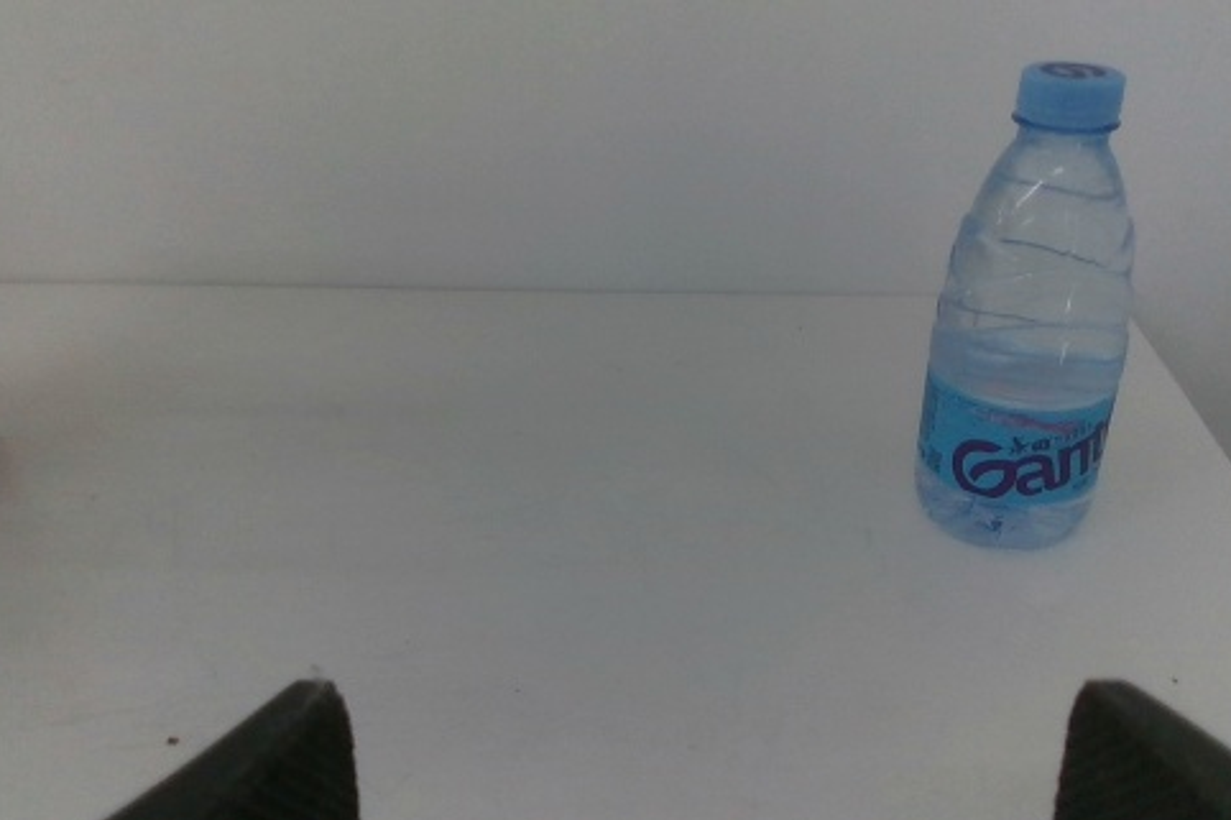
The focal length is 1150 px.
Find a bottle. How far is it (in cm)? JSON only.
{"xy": [1030, 335], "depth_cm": 38.9}
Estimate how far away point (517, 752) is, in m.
0.341
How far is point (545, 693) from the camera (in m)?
0.363
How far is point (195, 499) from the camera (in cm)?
45.8
